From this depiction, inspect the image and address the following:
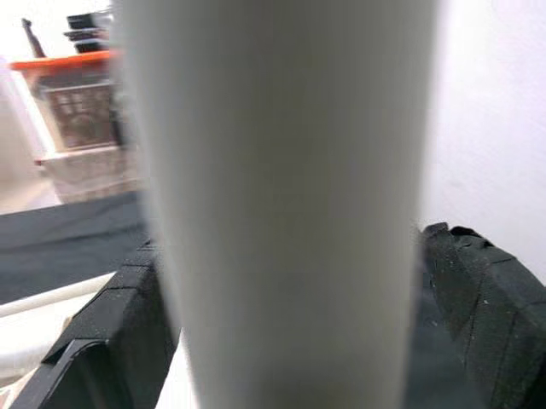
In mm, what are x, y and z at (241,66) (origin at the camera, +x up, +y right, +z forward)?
(16, -4, 41)

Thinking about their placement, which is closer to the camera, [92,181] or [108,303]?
[108,303]

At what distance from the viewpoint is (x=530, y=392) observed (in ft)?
0.198

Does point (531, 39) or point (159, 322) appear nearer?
point (159, 322)

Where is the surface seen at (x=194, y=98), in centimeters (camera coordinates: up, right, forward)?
(1.3, -1.1, 4.6)

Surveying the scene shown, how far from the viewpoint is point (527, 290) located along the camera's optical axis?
6.6cm

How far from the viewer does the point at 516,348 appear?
0.063 m

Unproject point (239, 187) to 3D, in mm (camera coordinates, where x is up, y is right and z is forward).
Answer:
(2, -5, 47)

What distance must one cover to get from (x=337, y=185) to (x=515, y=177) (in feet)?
1.011

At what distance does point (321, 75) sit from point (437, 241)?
0.065 metres

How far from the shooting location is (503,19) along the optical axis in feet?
0.890

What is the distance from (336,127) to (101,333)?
0.171 ft

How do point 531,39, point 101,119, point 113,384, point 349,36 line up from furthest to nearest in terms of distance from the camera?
1. point 101,119
2. point 531,39
3. point 113,384
4. point 349,36

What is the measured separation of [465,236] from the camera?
0.284ft

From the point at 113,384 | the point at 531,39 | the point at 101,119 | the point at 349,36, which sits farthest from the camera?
the point at 101,119

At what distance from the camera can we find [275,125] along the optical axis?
1.67 inches

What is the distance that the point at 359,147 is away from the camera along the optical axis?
0.046 m

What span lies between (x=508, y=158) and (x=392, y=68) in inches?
12.08

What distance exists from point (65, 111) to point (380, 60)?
1.089 meters

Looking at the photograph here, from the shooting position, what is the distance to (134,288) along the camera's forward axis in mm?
69

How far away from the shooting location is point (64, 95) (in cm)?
92.2

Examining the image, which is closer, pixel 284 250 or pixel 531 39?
pixel 284 250

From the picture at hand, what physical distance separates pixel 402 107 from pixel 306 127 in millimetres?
28
